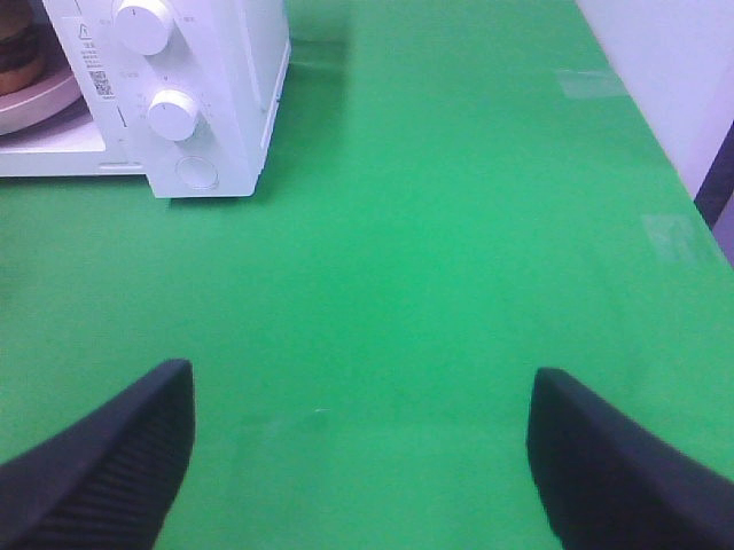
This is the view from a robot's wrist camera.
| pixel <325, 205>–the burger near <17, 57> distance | 0.36 meters. |
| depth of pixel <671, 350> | 0.41 meters. |
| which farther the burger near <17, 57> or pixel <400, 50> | Pixel <400, 50>. |
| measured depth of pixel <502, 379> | 0.40 meters. |
